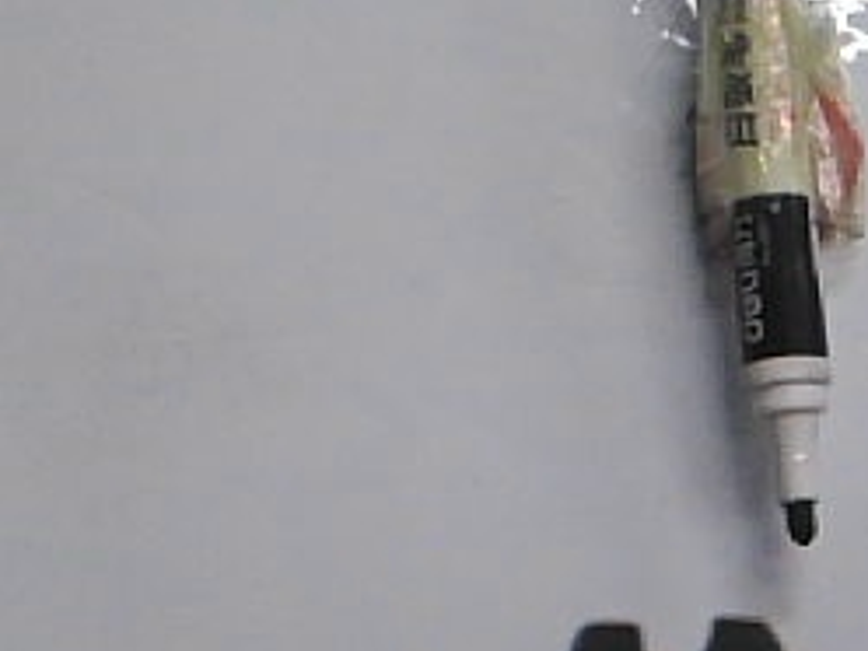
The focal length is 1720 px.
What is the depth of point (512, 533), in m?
0.292
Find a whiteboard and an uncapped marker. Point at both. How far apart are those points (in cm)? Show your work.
Whiteboard: at (78, 183), depth ~ 31.1 cm
Uncapped marker: at (761, 169), depth ~ 28.8 cm
Gap across the image ~ 12.1 cm
Depth gap = 31.1 - 28.8 = 2.3 cm
Total distance = sqrt(gap across the image**2 + depth gap**2) = sqrt(12.1**2 + 2.3**2) = 12.3 cm
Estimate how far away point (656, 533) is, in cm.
29.2
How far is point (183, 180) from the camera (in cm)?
31.1
